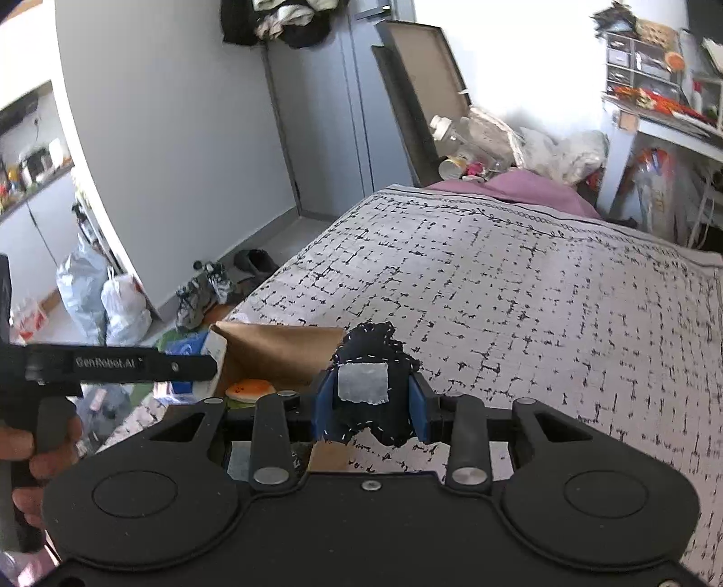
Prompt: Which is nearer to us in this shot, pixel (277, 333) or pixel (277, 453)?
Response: Pixel (277, 453)

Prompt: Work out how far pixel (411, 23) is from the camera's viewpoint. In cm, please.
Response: 74.3 centimetres

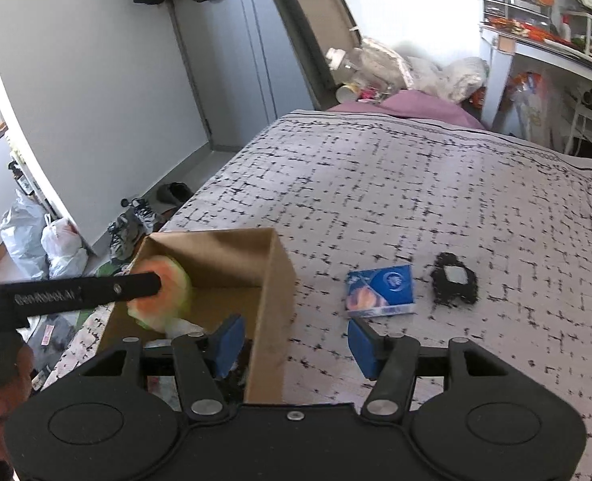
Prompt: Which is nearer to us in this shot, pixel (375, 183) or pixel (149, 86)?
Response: Pixel (375, 183)

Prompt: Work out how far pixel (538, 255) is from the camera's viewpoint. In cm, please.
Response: 29.0 centimetres

